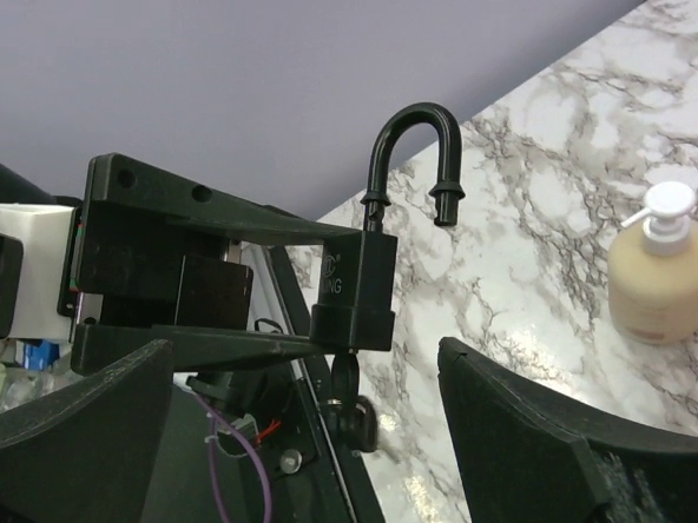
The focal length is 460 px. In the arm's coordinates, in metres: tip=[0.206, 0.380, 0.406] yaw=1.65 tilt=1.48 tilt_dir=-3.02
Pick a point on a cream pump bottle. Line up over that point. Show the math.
Cream pump bottle: at (654, 252)
Going straight down, the gripper lands at: (510, 507)
Error right in the picture ≈ 0.164 m
Error up in the picture ≈ 0.147 m
Picture right, in the arm's axes = (cos(yaw), sin(yaw)) = (cos(1.65), sin(1.65)) = (-0.079, 0.997)
Picture up, in the arm's axes = (-sin(yaw), cos(yaw)) = (-0.997, -0.079)
Move = error right · picture right + error up · picture up = 0.164 · (-0.079, 0.997) + 0.147 · (-0.997, -0.079) = (-0.160, 0.152) m
Goal = tip + move = (0.206, 0.380) + (-0.160, 0.152) = (0.046, 0.532) m
Distance to move = √((-0.160)² + 0.152²) = 0.221 m
Lined up to begin with (within 0.02 m)? 0.221 ≥ 0.02, so no
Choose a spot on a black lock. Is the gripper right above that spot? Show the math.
Black lock: at (353, 317)
Going straight down, the gripper lands at: (510, 507)
Error right in the picture ≈ 0.006 m, ignoring height (the point only appears left of the landing spot because of the viewpoint)
Error up in the picture ≈ 0.024 m
Picture right, in the arm's axes = (cos(yaw), sin(yaw)) = (cos(1.65), sin(1.65)) = (-0.079, 0.997)
Picture up, in the arm's axes = (-sin(yaw), cos(yaw)) = (-0.997, -0.079)
Move = error right · picture right + error up · picture up = 0.006 · (-0.079, 0.997) + 0.024 · (-0.997, -0.079) = (-0.024, 0.004) m
Goal = tip + move = (0.206, 0.380) + (-0.024, 0.004) = (0.182, 0.384) m
Distance to move = √((-0.024)² + 0.004²) = 0.024 m
Lined up (within 0.02 m)? 0.024 ≥ 0.02, so no
